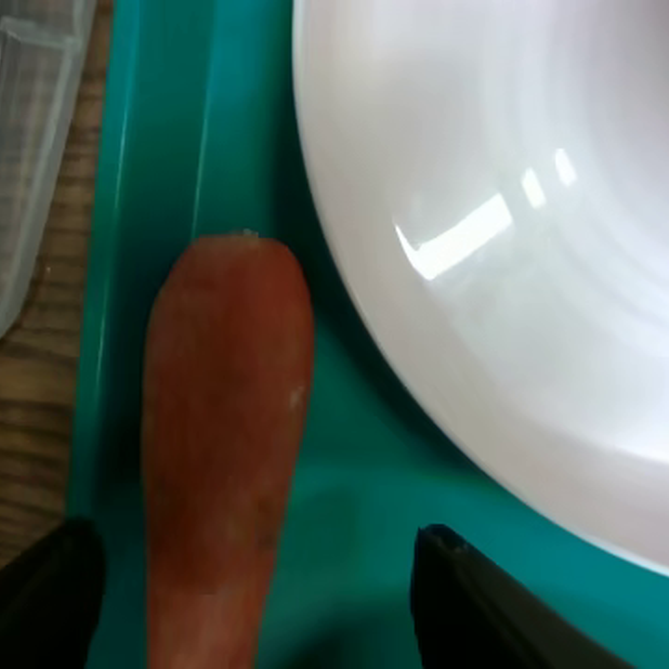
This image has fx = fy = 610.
Prompt: What is the projected distance from the fingertips to the carrot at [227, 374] along the approach direction? In mm, please.
Response: 15 millimeters

Prompt: How do I reposition the tool tip sideways and up or down so it's aimed at the carrot?
Options: left by 4 millimeters / down by 23 millimeters | left by 4 millimeters / up by 23 millimeters
Response: left by 4 millimeters / up by 23 millimeters

